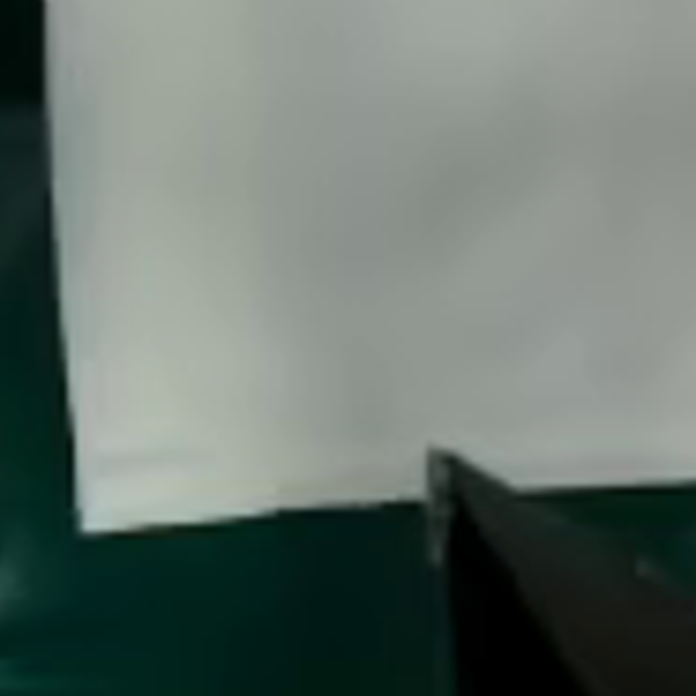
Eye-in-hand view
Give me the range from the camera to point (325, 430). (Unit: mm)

206 millimeters

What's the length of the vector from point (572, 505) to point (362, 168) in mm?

51 millimeters

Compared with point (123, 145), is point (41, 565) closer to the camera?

no

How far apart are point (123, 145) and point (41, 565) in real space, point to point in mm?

57 millimeters

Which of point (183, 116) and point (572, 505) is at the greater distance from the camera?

point (572, 505)

